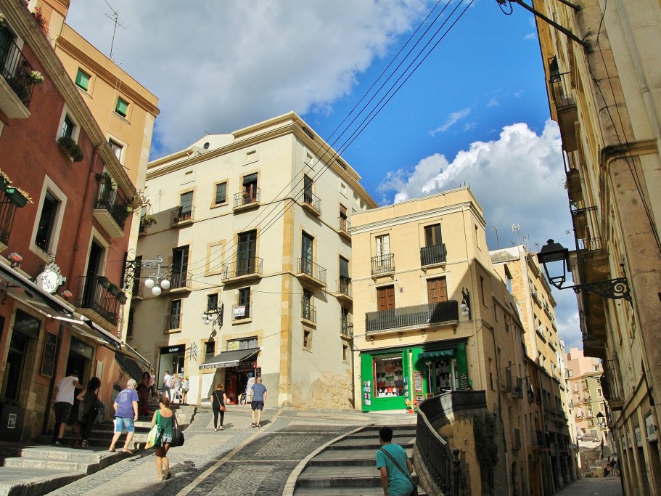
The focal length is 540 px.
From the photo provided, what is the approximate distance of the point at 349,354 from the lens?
32.8 m

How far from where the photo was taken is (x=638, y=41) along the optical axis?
348 inches

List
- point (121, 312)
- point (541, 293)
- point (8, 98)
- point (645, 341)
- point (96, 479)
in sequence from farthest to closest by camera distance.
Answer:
point (541, 293)
point (121, 312)
point (8, 98)
point (96, 479)
point (645, 341)

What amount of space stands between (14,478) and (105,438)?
554 cm

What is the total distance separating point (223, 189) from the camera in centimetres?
3285

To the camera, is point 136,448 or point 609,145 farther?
point 136,448

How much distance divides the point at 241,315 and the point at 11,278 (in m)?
18.7

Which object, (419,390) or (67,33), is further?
(419,390)

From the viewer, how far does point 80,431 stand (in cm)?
1364

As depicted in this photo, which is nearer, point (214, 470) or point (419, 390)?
point (214, 470)

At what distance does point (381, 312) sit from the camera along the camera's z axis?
89.3ft

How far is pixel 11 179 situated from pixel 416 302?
18855 mm

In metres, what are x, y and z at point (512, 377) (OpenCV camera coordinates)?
(10.32, 7.31, 30.11)

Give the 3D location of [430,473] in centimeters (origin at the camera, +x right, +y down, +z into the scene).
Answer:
(174, 392, 927)

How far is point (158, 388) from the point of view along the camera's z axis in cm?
2940

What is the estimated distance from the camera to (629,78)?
8.70m

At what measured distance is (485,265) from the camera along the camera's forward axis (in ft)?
91.2

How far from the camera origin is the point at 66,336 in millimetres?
15323

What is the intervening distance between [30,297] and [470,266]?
19313 mm

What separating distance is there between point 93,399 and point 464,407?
1200cm

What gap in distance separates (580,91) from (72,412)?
14856 millimetres

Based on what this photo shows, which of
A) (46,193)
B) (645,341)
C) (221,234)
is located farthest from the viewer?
(221,234)

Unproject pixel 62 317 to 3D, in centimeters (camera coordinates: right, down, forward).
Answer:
(-620, 161, 1254)
